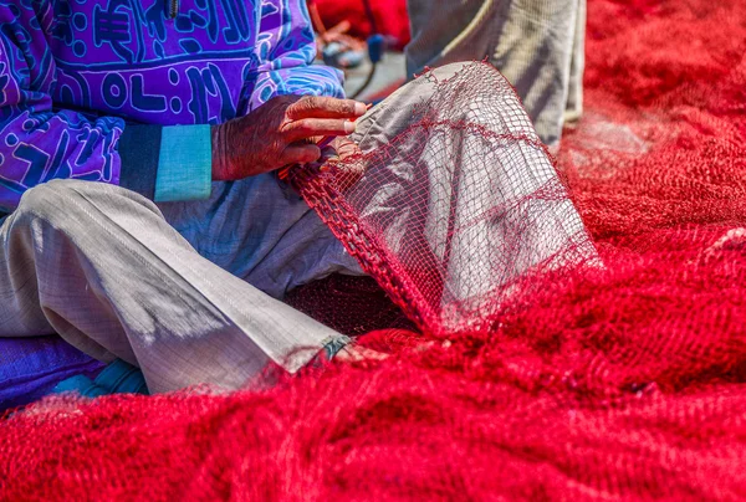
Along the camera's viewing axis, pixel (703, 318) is 132.6cm out.
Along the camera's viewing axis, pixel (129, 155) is 156.5cm out.
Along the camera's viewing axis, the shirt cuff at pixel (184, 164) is 157.9cm out.
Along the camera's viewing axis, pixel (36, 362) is 153.4cm out.
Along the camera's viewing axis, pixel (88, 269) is 141.2cm out.
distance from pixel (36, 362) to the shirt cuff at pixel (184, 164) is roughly 30.3cm
